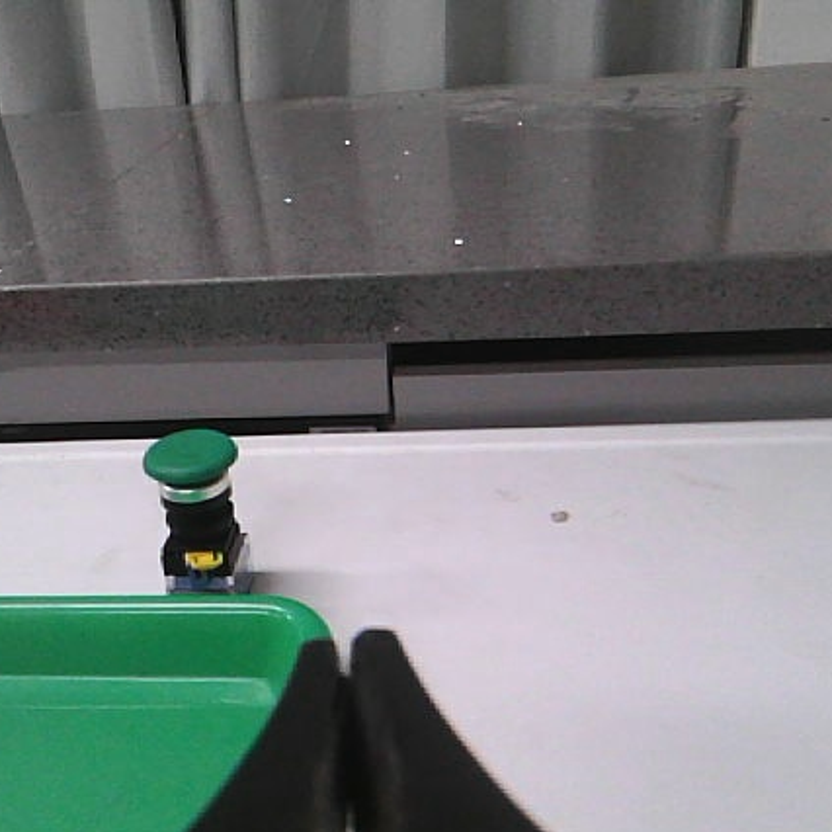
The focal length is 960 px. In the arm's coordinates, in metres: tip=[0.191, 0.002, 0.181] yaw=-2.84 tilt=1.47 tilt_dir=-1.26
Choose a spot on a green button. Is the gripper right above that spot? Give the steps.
Green button: pixel (192, 457)
Where the gripper would land: below the image
Offset right in the image ≈ -0.071 m
Offset up in the image ≈ 0.251 m
Image right, in the arm's axes = (cos(yaw), sin(yaw)) = (cos(-2.84), sin(-2.84)) = (-0.955, -0.297)
Image up, in the arm's axes = (-sin(yaw), cos(yaw)) = (0.297, -0.955)
Move = offset right × image right + offset up × image up = -0.071 × (-0.955, -0.297) + 0.251 × (0.297, -0.955) = (0.142, -0.219) m
Goal = tip + move = (0.191, 0.002) + (0.142, -0.219) = (0.333, -0.217) m
Length of the move = √(0.142² + (-0.219)²) = 0.261 m
Lined up (within 0.02 m)? 0.261 ≥ 0.02, so no
